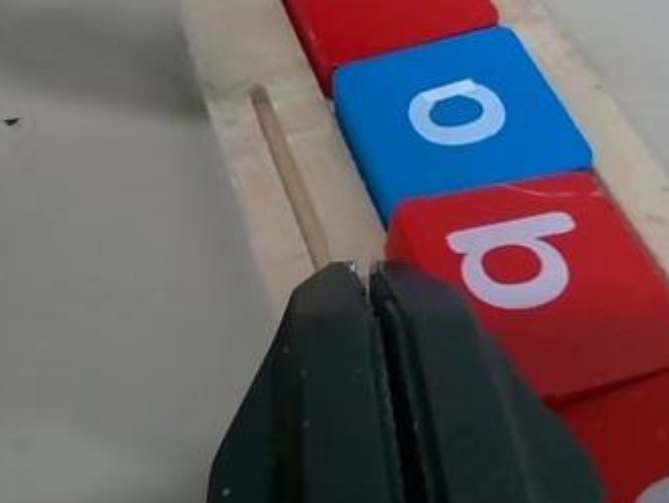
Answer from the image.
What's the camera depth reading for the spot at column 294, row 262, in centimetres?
11.3 centimeters
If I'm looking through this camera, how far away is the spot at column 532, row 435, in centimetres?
7.0 centimeters
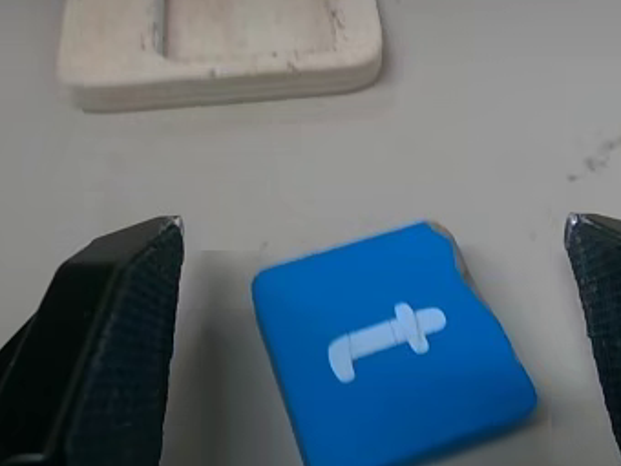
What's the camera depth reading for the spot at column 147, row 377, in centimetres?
8.5 centimeters
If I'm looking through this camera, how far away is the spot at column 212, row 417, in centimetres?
10.0 centimeters
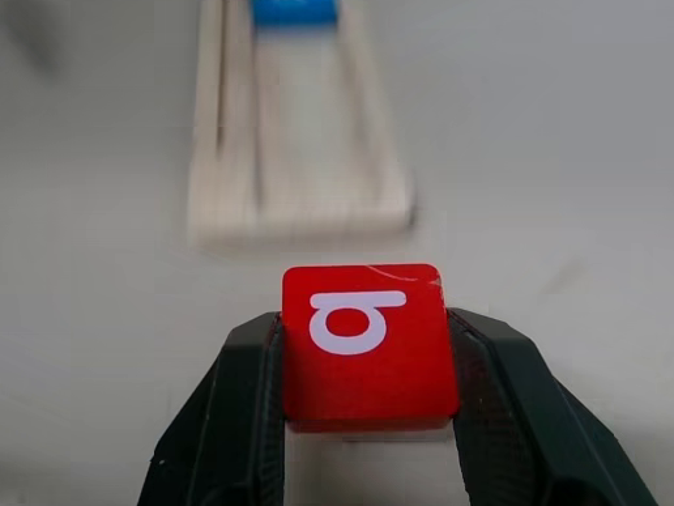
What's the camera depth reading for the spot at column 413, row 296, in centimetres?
9.7 centimeters
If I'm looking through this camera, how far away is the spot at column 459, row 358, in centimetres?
8.8 centimeters
